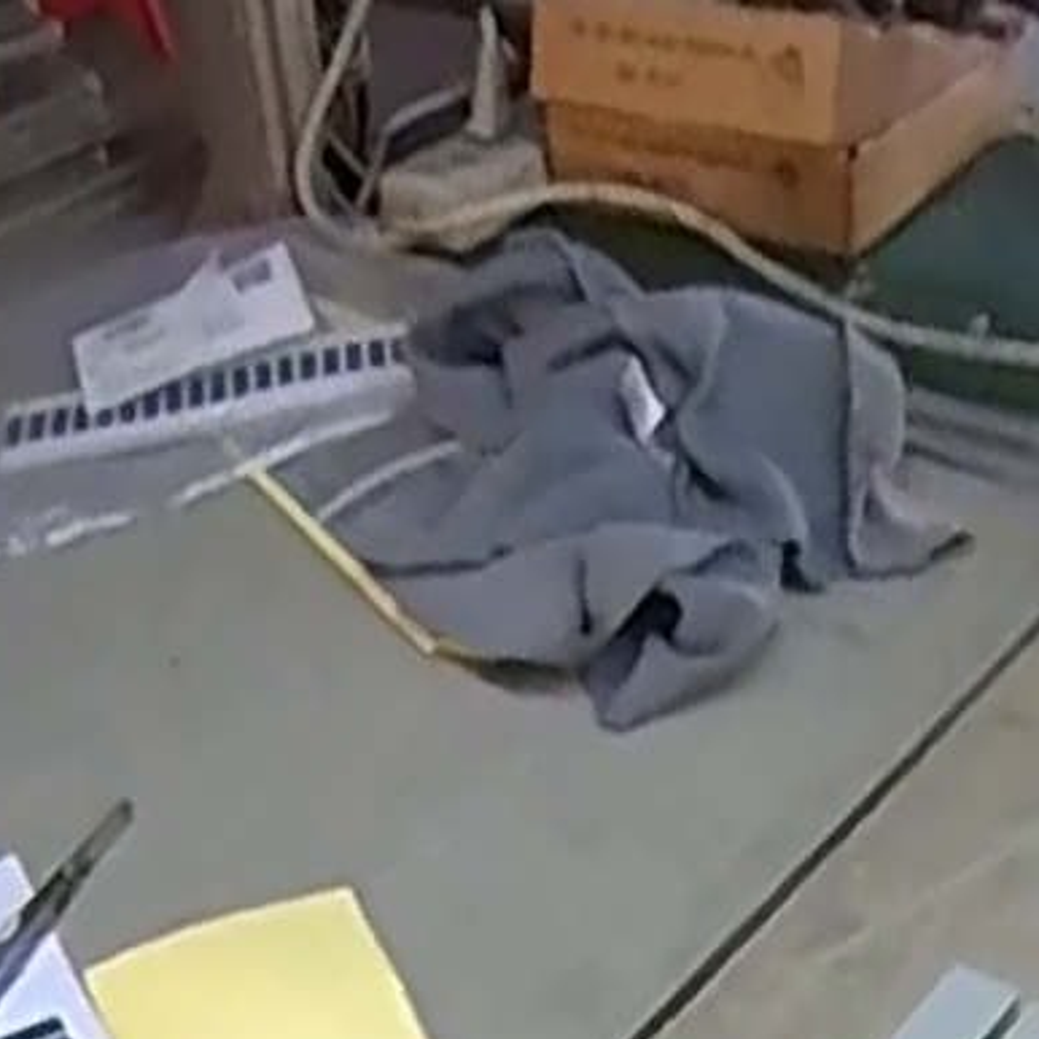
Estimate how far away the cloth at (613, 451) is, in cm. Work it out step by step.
Edge pixels: (411, 325), (969, 540)
True span ~ 23.0 cm
Span in pixels = sqrt((969 - 411)**2 + (540 - 325)**2) = 598 px
Focal length ~ 2090 px
Depth = focal length * true span / span in pixels = 2090 * 23.0 / 598 = 80.4 cm
